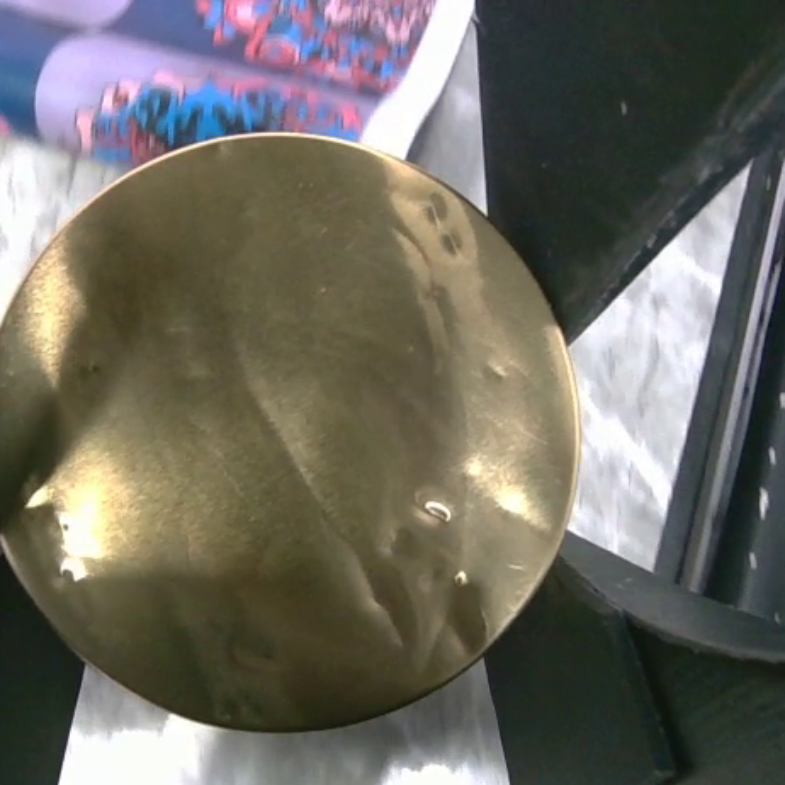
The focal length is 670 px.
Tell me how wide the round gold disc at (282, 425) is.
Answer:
8 centimeters wide.
